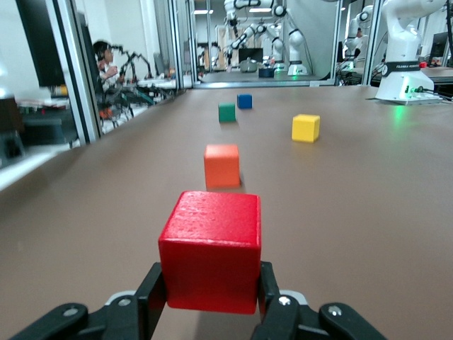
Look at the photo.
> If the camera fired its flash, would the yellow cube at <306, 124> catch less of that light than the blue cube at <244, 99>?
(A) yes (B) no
(B) no
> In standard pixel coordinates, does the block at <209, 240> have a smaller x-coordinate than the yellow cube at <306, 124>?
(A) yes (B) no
(A) yes
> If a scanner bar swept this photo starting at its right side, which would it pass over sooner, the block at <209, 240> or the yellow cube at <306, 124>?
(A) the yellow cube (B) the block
(A) the yellow cube
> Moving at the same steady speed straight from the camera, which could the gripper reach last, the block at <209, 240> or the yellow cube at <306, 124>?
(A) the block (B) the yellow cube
(B) the yellow cube
